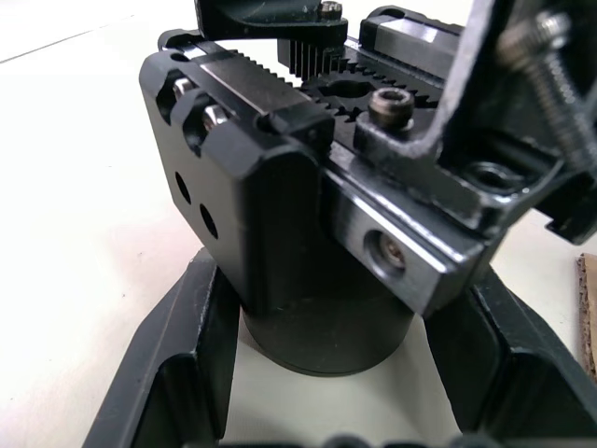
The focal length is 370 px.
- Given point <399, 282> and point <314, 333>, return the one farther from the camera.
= point <314, 333>
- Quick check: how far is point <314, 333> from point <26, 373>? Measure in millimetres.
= 70
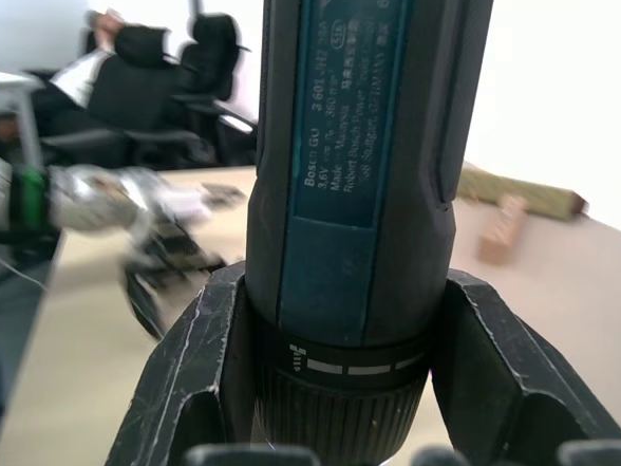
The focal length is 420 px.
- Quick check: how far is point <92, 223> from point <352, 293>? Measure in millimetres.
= 372
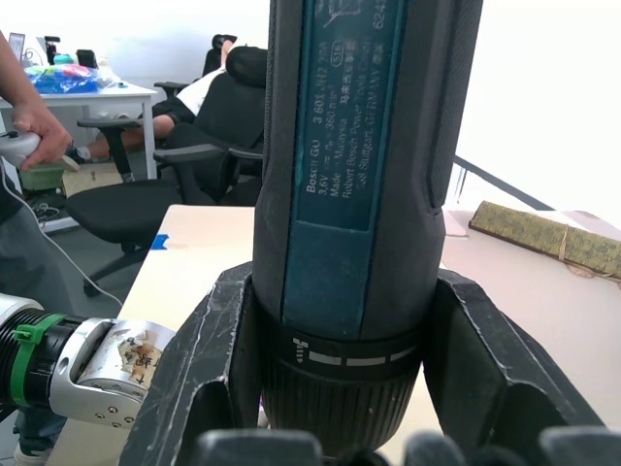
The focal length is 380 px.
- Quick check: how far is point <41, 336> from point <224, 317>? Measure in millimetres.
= 212
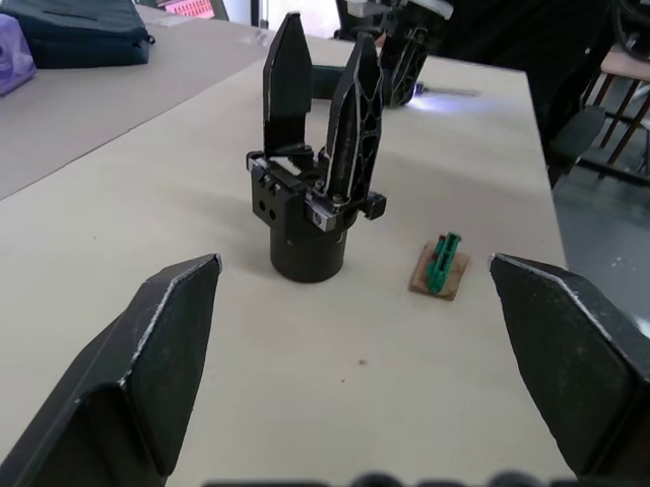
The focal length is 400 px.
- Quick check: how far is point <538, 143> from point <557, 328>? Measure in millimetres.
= 400
